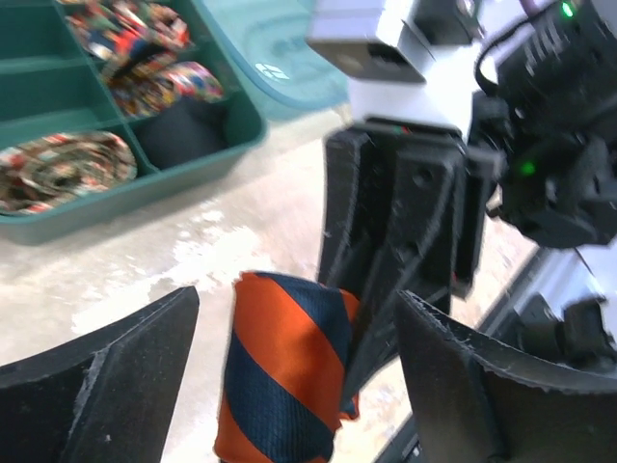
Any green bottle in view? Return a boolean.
False
dist pixel x=54, y=34 to pixel x=515, y=212? In mm, please.
417
At which pixel can you see the green tray, and how far away, in mm?
x=145, y=188, 309 millimeters
